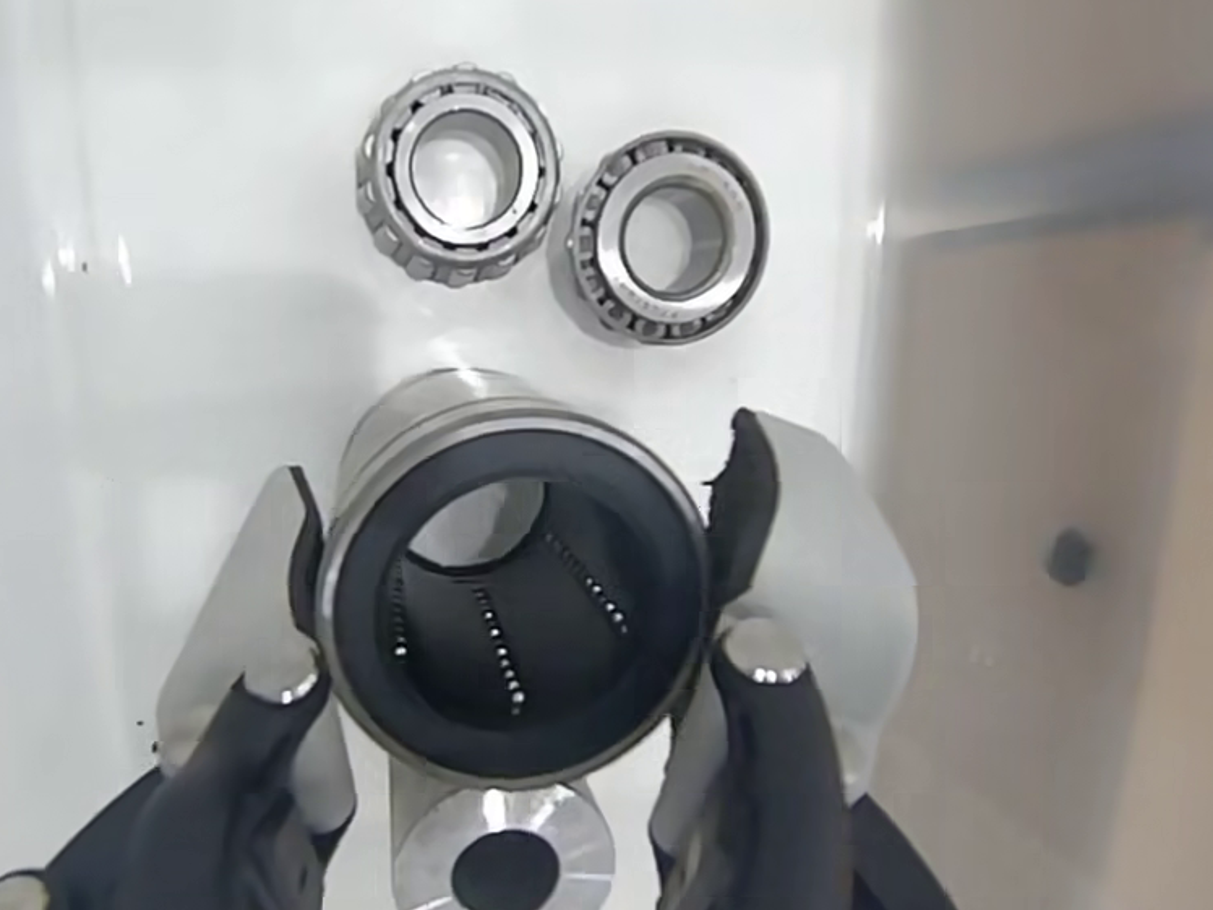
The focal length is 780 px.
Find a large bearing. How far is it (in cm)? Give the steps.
Pixel: (454, 159)
Opposite edges: (357, 175), (558, 175)
Size in pixels = 558 − 357 = 201 px
Actual size ≈ 3.6 cm
Depth = focal length × actual size ÷ size in pixels = 780 × 3.6 ÷ 201 = 14.0 cm
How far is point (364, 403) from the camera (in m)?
0.157
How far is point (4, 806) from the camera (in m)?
0.165
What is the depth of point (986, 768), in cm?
14.6
